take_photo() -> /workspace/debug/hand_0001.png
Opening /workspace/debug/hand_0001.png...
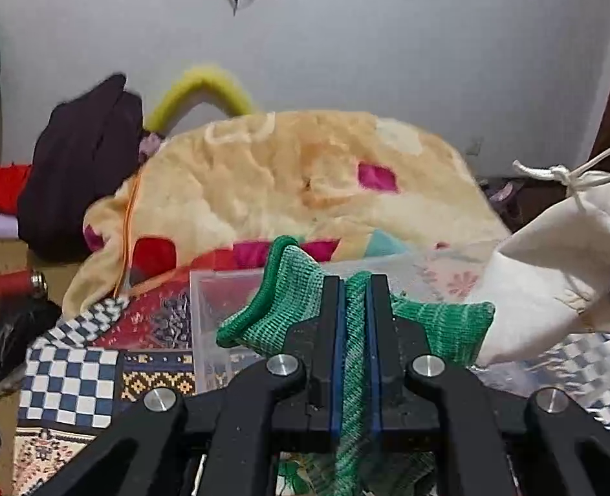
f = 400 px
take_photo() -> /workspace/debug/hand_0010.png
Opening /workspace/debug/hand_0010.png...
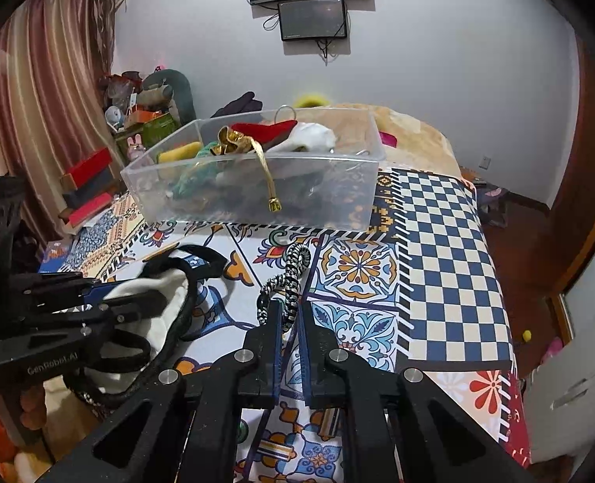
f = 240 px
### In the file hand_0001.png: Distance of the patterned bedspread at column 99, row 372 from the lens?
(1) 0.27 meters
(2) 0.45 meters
(1)

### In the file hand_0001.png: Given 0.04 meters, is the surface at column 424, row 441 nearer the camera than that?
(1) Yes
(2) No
(2)

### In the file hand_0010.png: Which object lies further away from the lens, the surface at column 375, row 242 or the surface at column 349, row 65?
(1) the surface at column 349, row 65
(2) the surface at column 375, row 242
(1)

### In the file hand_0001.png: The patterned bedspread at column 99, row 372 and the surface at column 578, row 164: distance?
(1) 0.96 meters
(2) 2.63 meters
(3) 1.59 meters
(2)

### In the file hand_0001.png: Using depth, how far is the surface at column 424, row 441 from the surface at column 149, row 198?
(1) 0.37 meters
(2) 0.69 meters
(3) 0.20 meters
(2)

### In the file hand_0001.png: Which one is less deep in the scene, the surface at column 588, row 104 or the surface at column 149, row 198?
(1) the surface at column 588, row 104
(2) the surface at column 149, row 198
(2)

